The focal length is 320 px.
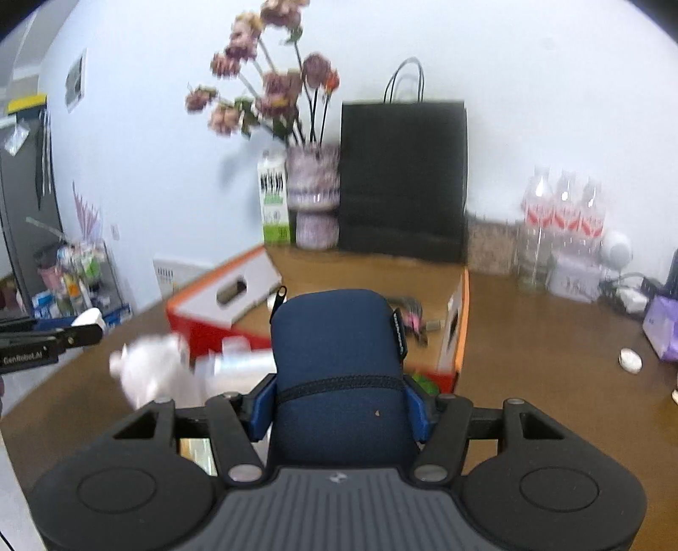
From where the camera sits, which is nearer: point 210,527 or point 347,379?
point 210,527

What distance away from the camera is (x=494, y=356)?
1.169ft

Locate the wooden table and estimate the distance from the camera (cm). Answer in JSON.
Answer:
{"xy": [551, 339], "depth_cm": 37.4}

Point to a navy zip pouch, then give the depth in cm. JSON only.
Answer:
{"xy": [339, 360], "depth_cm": 12.5}

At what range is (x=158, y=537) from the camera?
3.4 cm

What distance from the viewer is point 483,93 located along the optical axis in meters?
0.493

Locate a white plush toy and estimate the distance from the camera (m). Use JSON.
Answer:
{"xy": [148, 373], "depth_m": 0.179}

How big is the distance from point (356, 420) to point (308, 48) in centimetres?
83.6

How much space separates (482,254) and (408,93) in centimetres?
38.5

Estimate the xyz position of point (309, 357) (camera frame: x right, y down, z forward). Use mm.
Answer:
(-13, 21, 128)

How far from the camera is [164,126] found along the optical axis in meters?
0.893

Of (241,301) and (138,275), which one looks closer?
(241,301)

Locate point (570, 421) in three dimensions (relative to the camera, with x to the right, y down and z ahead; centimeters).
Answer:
(24.2, 12.1, 25.0)

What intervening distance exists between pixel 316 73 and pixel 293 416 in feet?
1.908

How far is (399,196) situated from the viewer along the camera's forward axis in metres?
0.582

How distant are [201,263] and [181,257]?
0.423 ft

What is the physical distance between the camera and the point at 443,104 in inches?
17.88

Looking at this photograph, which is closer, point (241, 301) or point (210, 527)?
point (210, 527)

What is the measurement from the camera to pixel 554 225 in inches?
19.89

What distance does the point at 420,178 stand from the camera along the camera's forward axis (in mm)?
545
